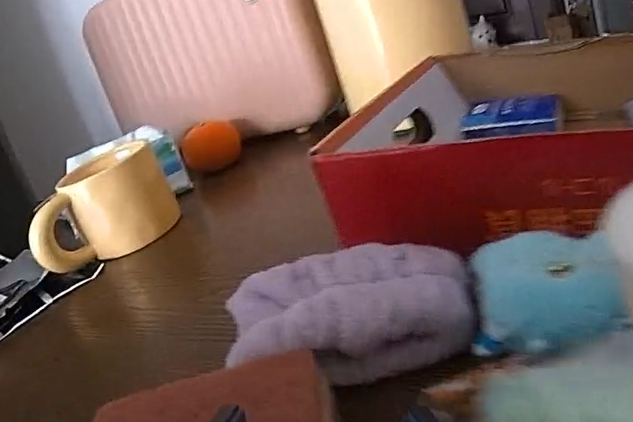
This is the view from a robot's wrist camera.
Q1. Toward the blue tissue pack: must the lilac knitted pouch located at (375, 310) shift left or right in the frame?
A1. right

Q2. The blue tissue pack stays where it is. Does the cardboard box located at (430, 186) need to be moved left or right to reach it?
A2. right

Q3. Up or down in the image: which way must the cardboard box located at (430, 186) move to reach the lilac knitted pouch?
A3. down

Q4. Going by the picture alone, is the cardboard box located at (430, 186) up or down from the blue tissue pack? One word.
A4. down

Q5. When the lilac knitted pouch is moved over to the blue tissue pack, does it end up farther from the camera or closer to it?
A5. farther

Q6. From what you can see, is the lilac knitted pouch too wide to fit between fingers opened to 12 cm? True or false?
A6. false

